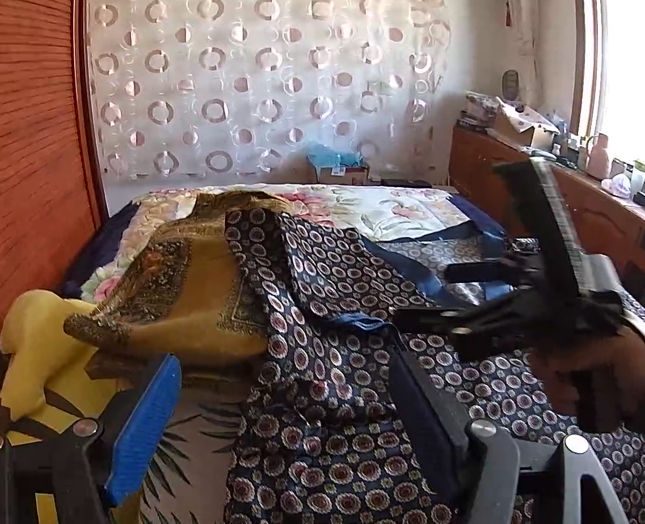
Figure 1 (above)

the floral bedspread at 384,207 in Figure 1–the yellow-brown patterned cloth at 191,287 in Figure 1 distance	112 cm
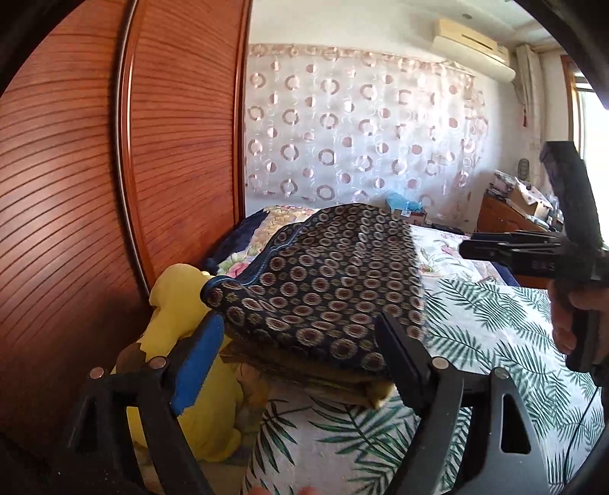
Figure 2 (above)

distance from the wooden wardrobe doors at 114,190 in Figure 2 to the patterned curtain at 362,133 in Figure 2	178 cm
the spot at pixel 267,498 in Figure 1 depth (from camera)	17 cm
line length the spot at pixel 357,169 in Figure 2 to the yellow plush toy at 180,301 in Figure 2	181 cm
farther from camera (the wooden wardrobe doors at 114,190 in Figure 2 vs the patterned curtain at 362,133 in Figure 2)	the patterned curtain
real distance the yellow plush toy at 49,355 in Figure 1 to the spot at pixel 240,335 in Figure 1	29 cm
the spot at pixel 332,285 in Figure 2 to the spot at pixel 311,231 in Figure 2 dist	12 cm
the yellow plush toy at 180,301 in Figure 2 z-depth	34 cm
